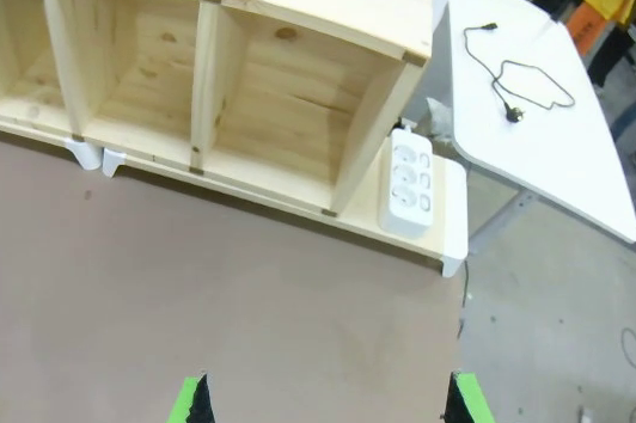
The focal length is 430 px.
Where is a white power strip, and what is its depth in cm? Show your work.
Pixel: (407, 194)
Opposite edges: (381, 183), (432, 183)
Apparent size = 432 − 381 = 51 px
True size ≈ 7.7 cm
Depth = focal length × true size / apparent size = 430 × 7.7 / 51 = 64.9 cm
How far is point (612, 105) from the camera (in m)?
3.222
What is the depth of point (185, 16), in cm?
53.2
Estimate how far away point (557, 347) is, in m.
1.835
